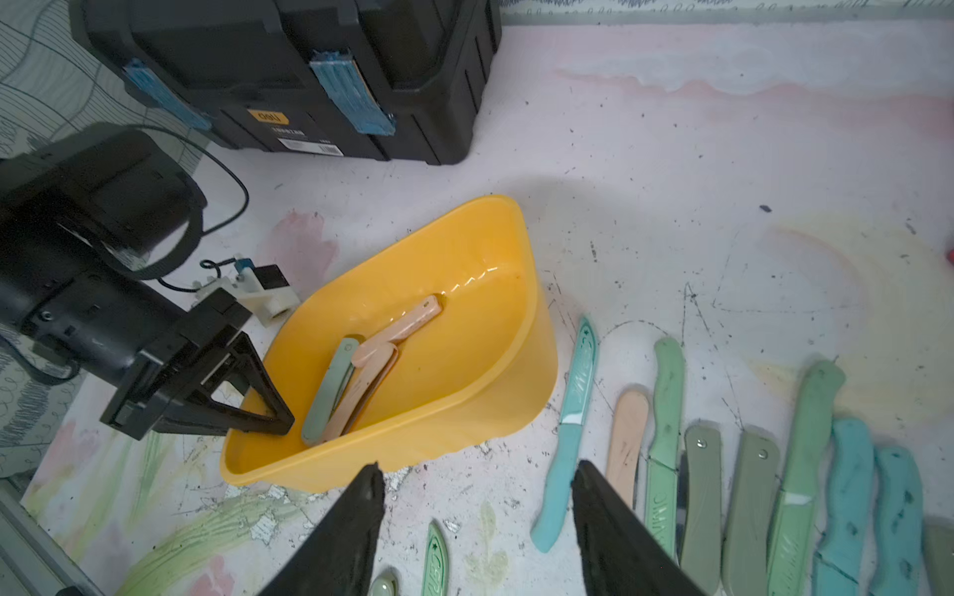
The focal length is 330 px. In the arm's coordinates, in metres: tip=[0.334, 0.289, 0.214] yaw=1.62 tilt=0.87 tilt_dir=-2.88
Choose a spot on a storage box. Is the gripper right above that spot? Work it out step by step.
Storage box: at (491, 408)
Where the gripper would land: (533, 451)
Error right in the image ≈ -0.012 m
Error up in the image ≈ 0.025 m
Image right, in the arm's axes = (cos(yaw), sin(yaw)) = (cos(1.62), sin(1.62)) = (-0.049, 0.999)
Image up, in the arm's axes = (-sin(yaw), cos(yaw)) = (-0.999, -0.049)
Move = error right · image right + error up · image up = -0.012 · (-0.049, 0.999) + 0.025 · (-0.999, -0.049) = (-0.024, -0.013) m
Target = tip + move = (0.334, 0.289) + (-0.024, -0.013) = (0.310, 0.276) m
Length of the move = √((-0.024)² + (-0.013)²) = 0.027 m
Lined up (within 0.02 m)? 0.027 ≥ 0.02, so no
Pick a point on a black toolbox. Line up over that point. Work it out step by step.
Black toolbox: at (288, 77)
Where the gripper would land: (533, 451)
Error right in the image ≈ -0.187 m
Error up in the image ≈ 0.289 m
Image right, in the arm's axes = (cos(yaw), sin(yaw)) = (cos(1.62), sin(1.62)) = (-0.049, 0.999)
Image up, in the arm's axes = (-sin(yaw), cos(yaw)) = (-0.999, -0.049)
Move = error right · image right + error up · image up = -0.187 · (-0.049, 0.999) + 0.289 · (-0.999, -0.049) = (-0.280, -0.201) m
Target = tip + move = (0.334, 0.289) + (-0.280, -0.201) = (0.054, 0.088) m
Length of the move = √((-0.280)² + (-0.201)²) = 0.345 m
Lined up before the move (within 0.02 m)? 0.345 ≥ 0.02, so no
